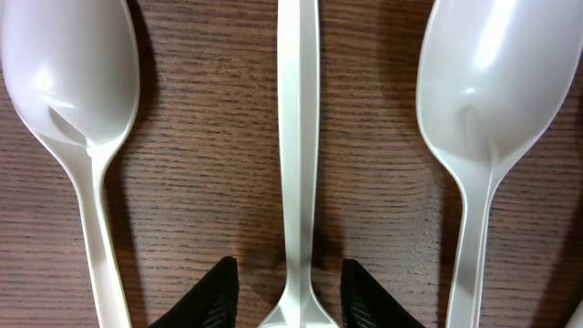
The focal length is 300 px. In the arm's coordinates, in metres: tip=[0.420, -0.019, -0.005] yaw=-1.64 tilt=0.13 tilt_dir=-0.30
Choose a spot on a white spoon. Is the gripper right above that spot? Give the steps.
White spoon: pixel (69, 49)
Spot straight below the gripper: (288, 271)
Offset right in the picture ≈ -0.057 m
Offset up in the picture ≈ 0.066 m
Picture right, in the arm's axes = (cos(yaw), sin(yaw)) = (cos(-1.64), sin(-1.64)) = (-0.069, -0.998)
Picture up, in the arm's axes = (-sin(yaw), cos(yaw)) = (0.998, -0.069)
Move = offset right × picture right + offset up × picture up = -0.057 × (-0.069, -0.998) + 0.066 × (0.998, -0.069) = (0.070, 0.052) m
Target = tip + move = (0.420, -0.019) + (0.070, 0.052) = (0.490, 0.033) m
Length of the move = √(0.070² + 0.052²) = 0.087 m
Lined up (within 0.02 m)? 0.087 ≥ 0.02, so no
